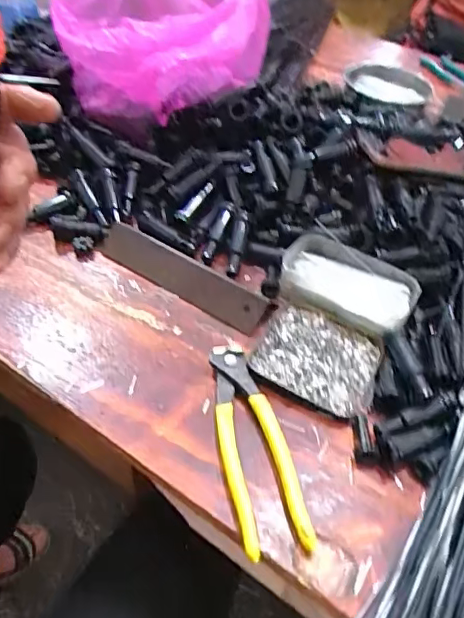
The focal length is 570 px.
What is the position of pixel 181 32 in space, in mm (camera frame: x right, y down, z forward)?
(-53, -288, 583)

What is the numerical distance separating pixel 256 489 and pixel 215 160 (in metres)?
0.354

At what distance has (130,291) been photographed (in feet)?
1.732

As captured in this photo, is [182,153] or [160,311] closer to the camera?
[160,311]

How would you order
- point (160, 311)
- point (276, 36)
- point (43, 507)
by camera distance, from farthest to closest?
1. point (43, 507)
2. point (276, 36)
3. point (160, 311)

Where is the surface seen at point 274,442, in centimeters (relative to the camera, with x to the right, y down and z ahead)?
(3.2, 10.0, 42.8)

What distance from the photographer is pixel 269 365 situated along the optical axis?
474 mm

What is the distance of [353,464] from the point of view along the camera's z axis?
0.427 meters

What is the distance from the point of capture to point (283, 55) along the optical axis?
93.9cm

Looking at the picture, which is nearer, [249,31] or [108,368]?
[108,368]

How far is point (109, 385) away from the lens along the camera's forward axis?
1.494 ft

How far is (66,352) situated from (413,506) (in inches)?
11.55

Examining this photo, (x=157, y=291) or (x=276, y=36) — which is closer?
(x=157, y=291)

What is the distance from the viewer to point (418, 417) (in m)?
0.444

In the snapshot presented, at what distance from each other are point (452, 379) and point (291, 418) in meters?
0.132

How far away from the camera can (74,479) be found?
1148mm

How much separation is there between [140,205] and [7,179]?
31.4 centimetres

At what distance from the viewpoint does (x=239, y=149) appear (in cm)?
61.2

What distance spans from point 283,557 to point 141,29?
0.501 meters

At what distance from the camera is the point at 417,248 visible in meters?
0.530

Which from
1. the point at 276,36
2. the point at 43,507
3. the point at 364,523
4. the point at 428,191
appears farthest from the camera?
the point at 43,507

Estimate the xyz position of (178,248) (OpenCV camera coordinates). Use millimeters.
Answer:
(-52, -59, 549)

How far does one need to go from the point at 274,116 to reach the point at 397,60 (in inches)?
19.43
